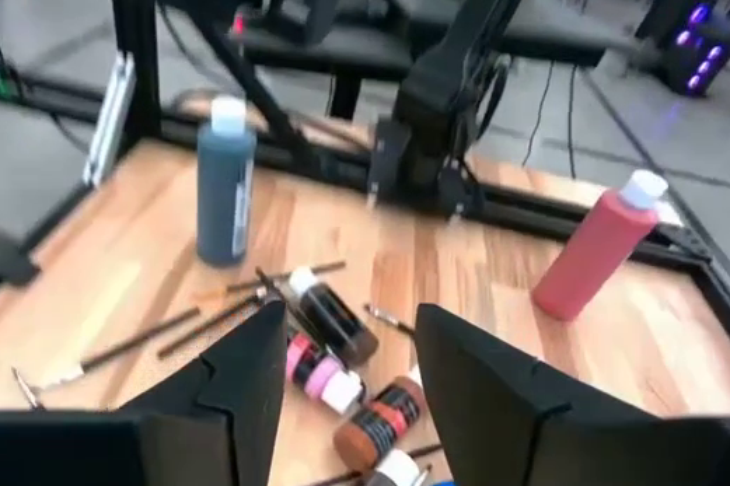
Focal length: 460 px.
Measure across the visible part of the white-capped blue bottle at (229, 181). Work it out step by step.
True size: about 4.7 cm
Endpoints: (197, 181), (250, 181)
Apparent size = 250 - 197 = 53 px
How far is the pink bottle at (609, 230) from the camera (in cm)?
43.1
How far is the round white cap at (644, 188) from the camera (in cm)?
38.1
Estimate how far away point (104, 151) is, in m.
0.519
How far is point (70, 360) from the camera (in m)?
0.354
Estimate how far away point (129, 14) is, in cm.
49.0
